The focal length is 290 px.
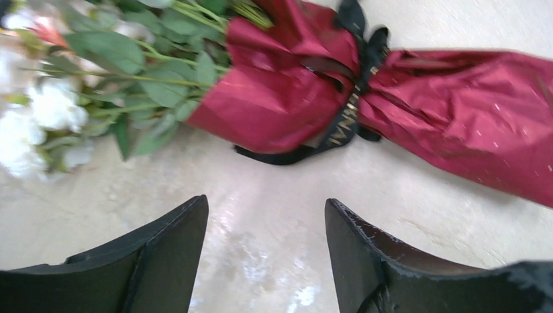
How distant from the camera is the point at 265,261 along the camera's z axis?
0.872ft

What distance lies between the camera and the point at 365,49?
0.221 metres

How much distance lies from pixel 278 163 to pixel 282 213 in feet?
0.153

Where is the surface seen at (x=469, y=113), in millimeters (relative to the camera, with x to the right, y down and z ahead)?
(131, -29, 193)

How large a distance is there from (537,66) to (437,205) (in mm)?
130

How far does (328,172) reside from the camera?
264 mm

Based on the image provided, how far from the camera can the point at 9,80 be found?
0.240 m

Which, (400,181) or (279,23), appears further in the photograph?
(400,181)

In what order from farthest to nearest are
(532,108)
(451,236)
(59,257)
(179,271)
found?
(59,257) → (451,236) → (532,108) → (179,271)

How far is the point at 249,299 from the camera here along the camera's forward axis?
26.5 cm

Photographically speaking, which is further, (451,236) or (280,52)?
(451,236)

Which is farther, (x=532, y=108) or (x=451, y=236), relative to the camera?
(x=451, y=236)

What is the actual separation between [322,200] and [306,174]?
2.7 centimetres

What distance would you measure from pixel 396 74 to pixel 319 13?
7.4 centimetres

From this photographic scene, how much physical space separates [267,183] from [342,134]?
0.089 meters

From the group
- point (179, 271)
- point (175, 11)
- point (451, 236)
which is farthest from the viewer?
point (175, 11)

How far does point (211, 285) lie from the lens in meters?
0.273

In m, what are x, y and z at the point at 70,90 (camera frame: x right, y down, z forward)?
(-0.176, -0.057, 0.248)

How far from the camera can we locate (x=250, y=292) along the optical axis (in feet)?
0.870

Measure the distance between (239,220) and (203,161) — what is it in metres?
0.068

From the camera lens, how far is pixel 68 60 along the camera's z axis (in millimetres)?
244

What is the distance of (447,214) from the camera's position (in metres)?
0.242

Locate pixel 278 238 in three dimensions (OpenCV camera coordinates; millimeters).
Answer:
(2, 75, 266)
